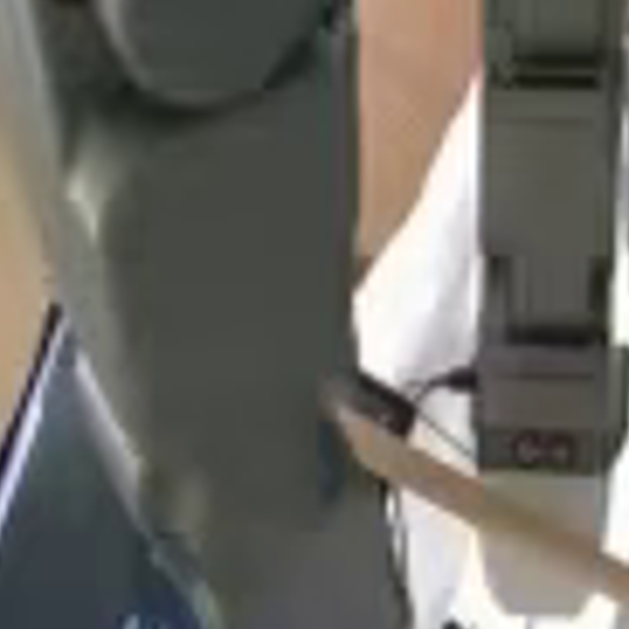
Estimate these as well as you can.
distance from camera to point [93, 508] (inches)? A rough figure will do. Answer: 35 inches
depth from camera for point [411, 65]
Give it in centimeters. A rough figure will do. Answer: 257 centimeters
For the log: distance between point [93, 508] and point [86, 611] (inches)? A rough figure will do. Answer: 3 inches
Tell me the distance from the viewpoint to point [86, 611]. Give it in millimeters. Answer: 887 millimeters
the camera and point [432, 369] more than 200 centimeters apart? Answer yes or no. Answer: no
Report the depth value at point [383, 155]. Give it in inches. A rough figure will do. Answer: 100 inches
